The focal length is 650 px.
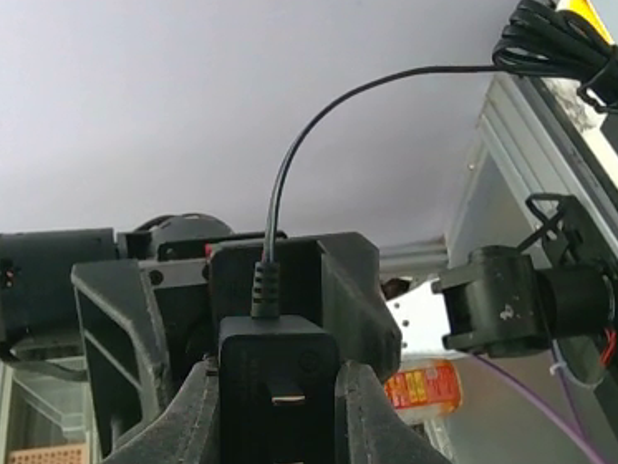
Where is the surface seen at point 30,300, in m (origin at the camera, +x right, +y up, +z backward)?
(-0.125, -0.031, -0.292)

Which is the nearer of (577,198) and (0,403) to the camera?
(577,198)

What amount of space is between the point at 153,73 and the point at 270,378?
0.575m

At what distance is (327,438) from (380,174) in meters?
0.698

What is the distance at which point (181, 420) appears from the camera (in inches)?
3.97

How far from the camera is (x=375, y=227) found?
0.886 meters

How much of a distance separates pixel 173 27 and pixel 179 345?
45.5 cm

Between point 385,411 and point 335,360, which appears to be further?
point 335,360

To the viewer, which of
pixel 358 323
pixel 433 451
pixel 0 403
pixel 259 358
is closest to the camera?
pixel 433 451

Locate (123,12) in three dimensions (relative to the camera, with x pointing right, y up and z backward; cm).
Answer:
(-16.8, 19.8, -60.6)

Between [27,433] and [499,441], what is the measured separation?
1988mm

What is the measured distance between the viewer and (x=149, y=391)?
16.1cm

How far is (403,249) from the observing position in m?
0.923

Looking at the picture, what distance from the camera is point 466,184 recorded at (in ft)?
2.759

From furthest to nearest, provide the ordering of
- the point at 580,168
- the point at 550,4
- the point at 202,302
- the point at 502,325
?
1. the point at 550,4
2. the point at 580,168
3. the point at 502,325
4. the point at 202,302

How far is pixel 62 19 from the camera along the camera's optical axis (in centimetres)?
60.0

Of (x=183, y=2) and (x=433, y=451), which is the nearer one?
(x=433, y=451)

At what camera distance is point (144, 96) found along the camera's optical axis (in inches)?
26.53

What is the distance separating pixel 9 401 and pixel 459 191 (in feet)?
6.629

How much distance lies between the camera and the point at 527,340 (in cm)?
50.3

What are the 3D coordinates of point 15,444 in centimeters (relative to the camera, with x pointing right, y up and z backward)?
(-101.3, -73.5, -220.0)

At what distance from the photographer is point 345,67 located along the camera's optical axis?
69.2cm

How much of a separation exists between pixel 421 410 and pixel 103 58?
0.586 meters
